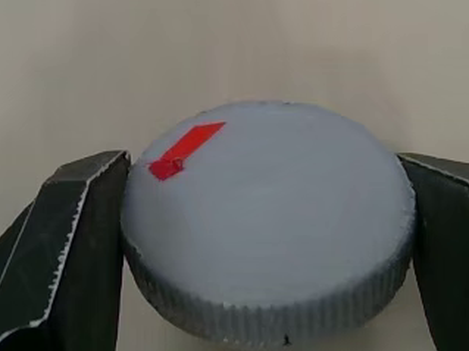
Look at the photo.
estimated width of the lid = 4.3 cm.
